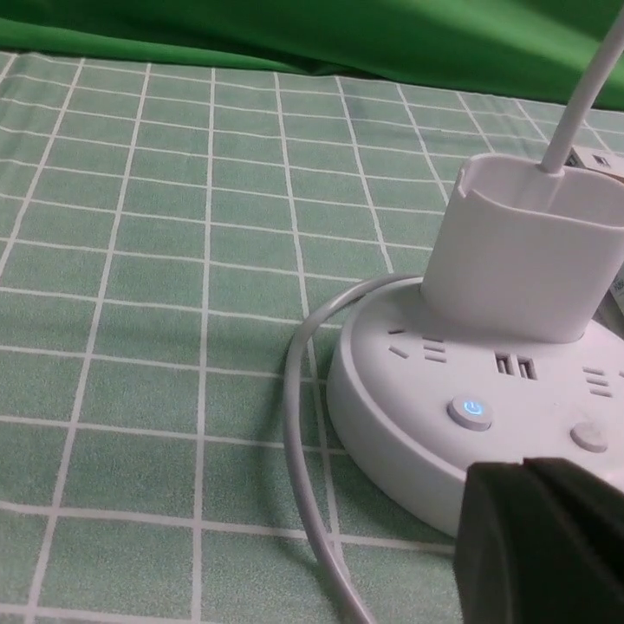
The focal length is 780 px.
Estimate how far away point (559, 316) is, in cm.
31.4
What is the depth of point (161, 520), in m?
0.270
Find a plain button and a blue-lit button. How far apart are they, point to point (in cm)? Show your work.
Plain button: pixel (588, 436), depth ≈ 27.8 cm
Blue-lit button: pixel (469, 410), depth ≈ 28.1 cm
Gap in the image plane ≈ 4.2 cm
Depth gap = 28.1 - 27.8 = 0.3 cm
Distance = sqrt(gap in the image plane^2 + depth gap^2) = sqrt(4.2^2 + 0.3^2) = 4.2 cm
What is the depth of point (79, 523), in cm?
26.5
